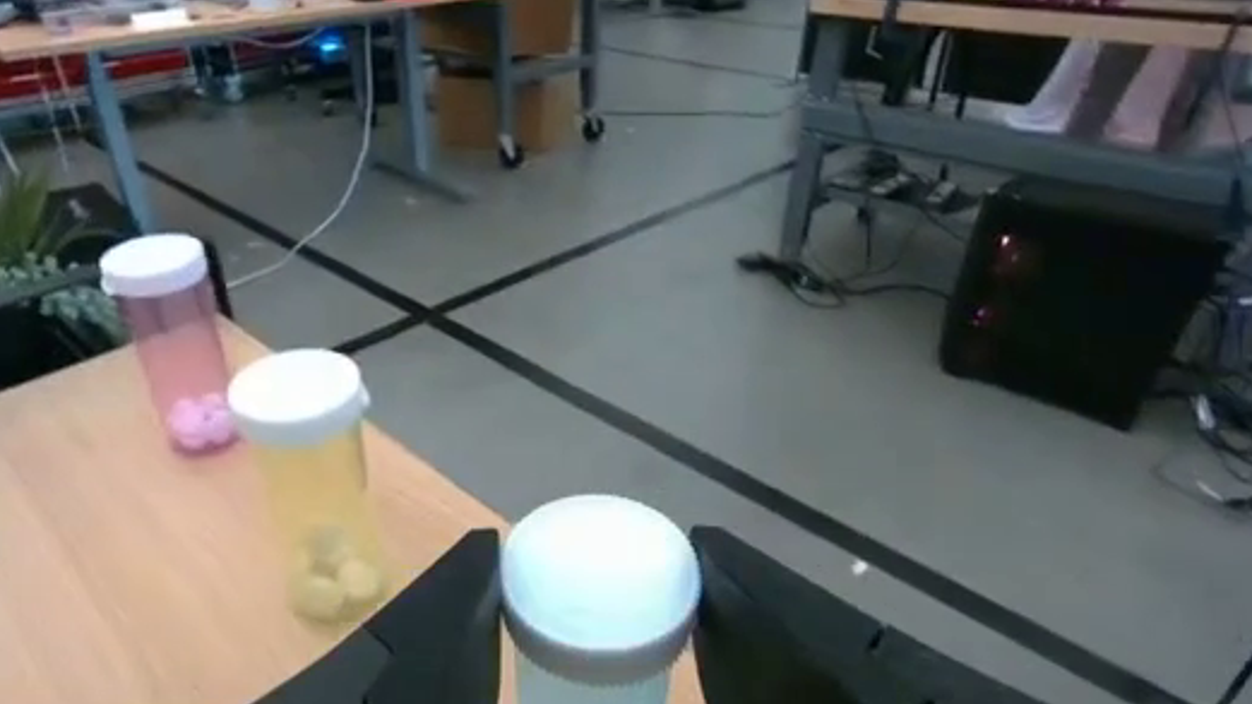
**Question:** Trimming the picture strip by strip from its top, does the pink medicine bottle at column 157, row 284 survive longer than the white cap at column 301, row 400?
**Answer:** no

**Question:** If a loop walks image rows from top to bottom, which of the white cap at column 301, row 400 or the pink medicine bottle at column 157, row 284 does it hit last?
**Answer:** the white cap

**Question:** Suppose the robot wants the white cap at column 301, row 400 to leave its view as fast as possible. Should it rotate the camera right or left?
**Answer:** right

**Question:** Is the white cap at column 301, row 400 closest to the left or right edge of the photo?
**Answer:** left

